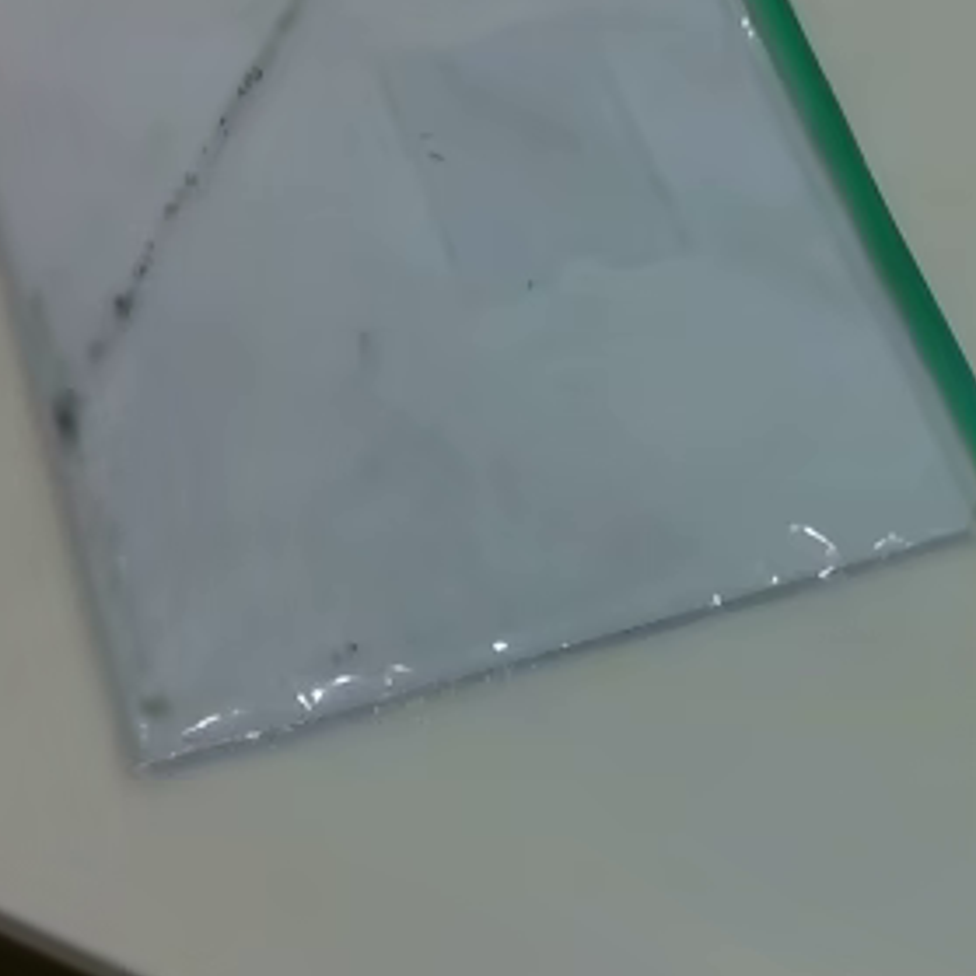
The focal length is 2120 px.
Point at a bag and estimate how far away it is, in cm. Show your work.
Location: (449, 243)
Edges: (14, 329), (804, 115)
Span in the image = sqrt((804 - 14)^2 + (329 - 115)^2) = 818 px
Actual span: about 22.6 cm
Distance from the camera = focal length * actual span / span in the image = 2120 * 22.6 / 818 = 58.6 cm
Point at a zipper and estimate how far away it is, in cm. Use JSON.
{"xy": [834, 173], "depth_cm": 60.9}
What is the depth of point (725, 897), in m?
0.494
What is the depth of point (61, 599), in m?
0.519
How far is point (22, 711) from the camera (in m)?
0.503
